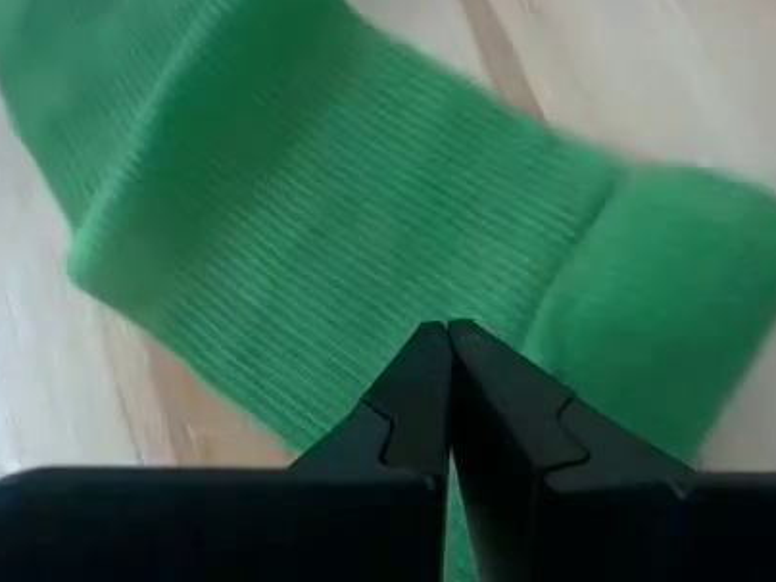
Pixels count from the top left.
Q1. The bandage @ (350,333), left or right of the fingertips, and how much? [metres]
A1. Left 0.021m.

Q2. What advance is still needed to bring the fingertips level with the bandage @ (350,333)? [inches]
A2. Around 1.5in.

